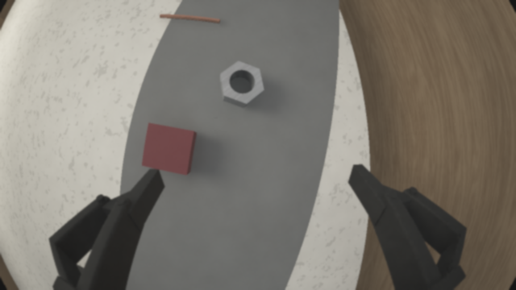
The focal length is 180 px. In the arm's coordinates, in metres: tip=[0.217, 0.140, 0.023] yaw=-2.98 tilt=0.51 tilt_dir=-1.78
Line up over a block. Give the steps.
Block: at (168, 148)
Going straight down, the gripper lands at: (237, 162)
Offset right in the image ≈ -0.064 m
Offset up in the image ≈ 0.016 m
Image right, in the arm's axes = (cos(yaw), sin(yaw)) = (cos(-2.98), sin(-2.98)) = (-0.987, -0.161)
Image up, in the arm's axes = (-sin(yaw), cos(yaw)) = (0.161, -0.987)
Move = offset right * image right + offset up * image up = -0.064 * (-0.987, -0.161) + 0.016 * (0.161, -0.987) = (0.066, -0.005) m
Target = tip + move = (0.217, 0.140) + (0.066, -0.005) = (0.283, 0.135) m
Distance to move = sqrt(0.066^2 + (-0.005)^2) = 0.066 m
Lined up to begin with (within 0.02 m)? 0.066 >= 0.02, so no
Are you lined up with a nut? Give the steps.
Nut: at (245, 74)
Going straight down, the gripper lands at: (237, 162)
Offset right in the image ≈ 0.008 m
Offset up in the image ≈ 0.089 m
Image right, in the arm's axes = (cos(yaw), sin(yaw)) = (cos(-2.98), sin(-2.98)) = (-0.987, -0.161)
Image up, in the arm's axes = (-sin(yaw), cos(yaw)) = (0.161, -0.987)
Move = offset right * image right + offset up * image up = 0.008 * (-0.987, -0.161) + 0.089 * (0.161, -0.987) = (0.006, -0.089) m
Target = tip + move = (0.217, 0.140) + (0.006, -0.089) = (0.223, 0.051) m
Distance to move = sqrt(0.006^2 + (-0.089)^2) = 0.089 m
Lined up (within 0.02 m)? 0.089 >= 0.02, so no
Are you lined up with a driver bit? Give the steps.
Driver bit: at (189, 18)
Going straight down, the gripper lands at: (237, 162)
Offset right in the image ≈ -0.058 m
Offset up in the image ≈ 0.168 m
Image right, in the arm's axes = (cos(yaw), sin(yaw)) = (cos(-2.98), sin(-2.98)) = (-0.987, -0.161)
Image up, in the arm's axes = (-sin(yaw), cos(yaw)) = (0.161, -0.987)
Move = offset right * image right + offset up * image up = -0.058 * (-0.987, -0.161) + 0.168 * (0.161, -0.987) = (0.084, -0.156) m
Target = tip + move = (0.217, 0.140) + (0.084, -0.156) = (0.301, -0.016) m
Distance to move = sqrt(0.084^2 + (-0.156)^2) = 0.177 m
Lined up (within 0.02 m)? 0.177 >= 0.02, so no
